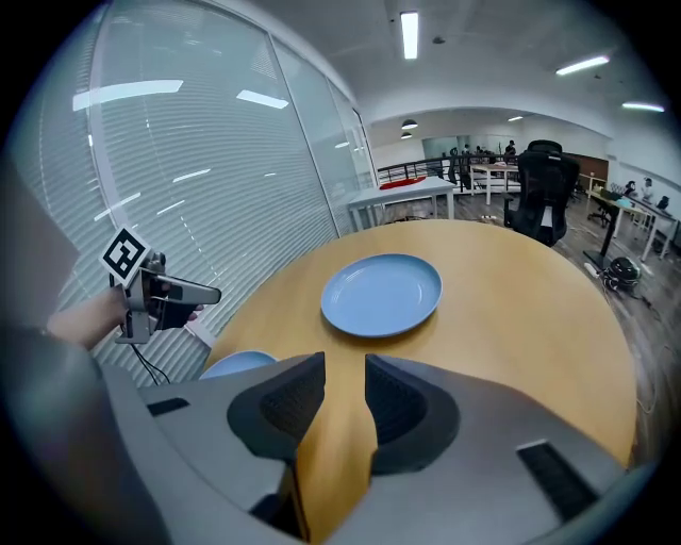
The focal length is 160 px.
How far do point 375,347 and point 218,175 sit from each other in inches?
27.90

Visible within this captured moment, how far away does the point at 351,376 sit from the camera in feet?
0.724

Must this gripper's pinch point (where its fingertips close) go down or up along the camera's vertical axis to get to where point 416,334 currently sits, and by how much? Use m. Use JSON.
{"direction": "down", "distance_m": 0.045}

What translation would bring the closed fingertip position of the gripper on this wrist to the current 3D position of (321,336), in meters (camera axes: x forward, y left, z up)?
(0.197, 0.033, -0.068)

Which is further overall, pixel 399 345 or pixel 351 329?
pixel 351 329

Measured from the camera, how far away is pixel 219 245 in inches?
18.19

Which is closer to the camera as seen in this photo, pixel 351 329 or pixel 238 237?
pixel 351 329

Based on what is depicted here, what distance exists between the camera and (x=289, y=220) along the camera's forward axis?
78.9 centimetres

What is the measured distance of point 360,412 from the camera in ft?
0.569

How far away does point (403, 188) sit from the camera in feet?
4.588

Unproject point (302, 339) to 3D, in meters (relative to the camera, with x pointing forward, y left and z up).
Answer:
(0.313, 0.081, -0.131)

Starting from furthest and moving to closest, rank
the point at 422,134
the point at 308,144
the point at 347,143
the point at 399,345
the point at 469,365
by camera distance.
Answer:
the point at 422,134 > the point at 347,143 > the point at 308,144 > the point at 399,345 > the point at 469,365

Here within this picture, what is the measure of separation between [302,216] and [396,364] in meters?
0.927

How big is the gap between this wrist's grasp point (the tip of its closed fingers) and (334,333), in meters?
0.204

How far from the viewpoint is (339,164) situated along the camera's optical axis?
1.392 meters

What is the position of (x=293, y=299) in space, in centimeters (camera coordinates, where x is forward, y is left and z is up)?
(44.3, 13.9, -7.0)

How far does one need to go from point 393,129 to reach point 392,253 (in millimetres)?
6141

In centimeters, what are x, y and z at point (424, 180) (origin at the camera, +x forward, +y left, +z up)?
(160.6, -95.6, 110.6)

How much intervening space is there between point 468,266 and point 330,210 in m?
1.050

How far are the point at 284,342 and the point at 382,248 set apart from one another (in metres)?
0.401

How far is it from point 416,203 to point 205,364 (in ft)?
13.817

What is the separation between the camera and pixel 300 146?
84.9cm

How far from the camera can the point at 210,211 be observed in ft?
1.390

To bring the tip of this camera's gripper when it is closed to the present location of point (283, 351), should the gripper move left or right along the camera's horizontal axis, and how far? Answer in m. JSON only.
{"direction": "left", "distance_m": 0.112}

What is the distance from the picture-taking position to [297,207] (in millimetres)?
842

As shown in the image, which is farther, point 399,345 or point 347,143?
point 347,143

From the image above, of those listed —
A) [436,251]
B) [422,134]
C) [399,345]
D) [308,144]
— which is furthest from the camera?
[422,134]
